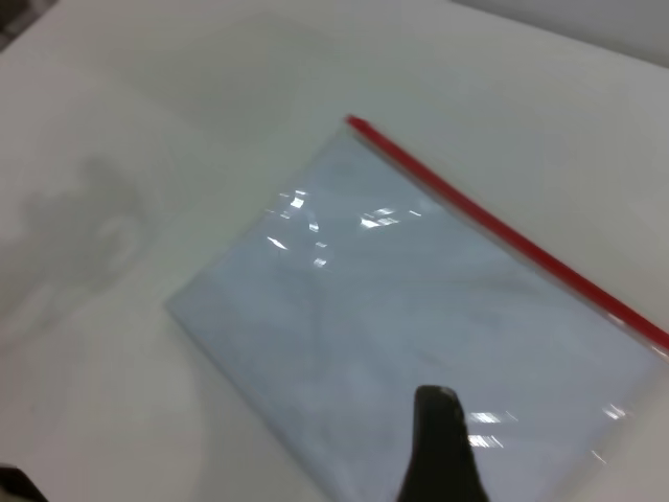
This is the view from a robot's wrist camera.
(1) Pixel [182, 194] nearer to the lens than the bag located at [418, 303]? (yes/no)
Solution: No
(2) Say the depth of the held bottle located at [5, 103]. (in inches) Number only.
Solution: Not in the image
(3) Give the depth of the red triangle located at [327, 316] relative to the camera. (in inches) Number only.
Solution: Not in frame
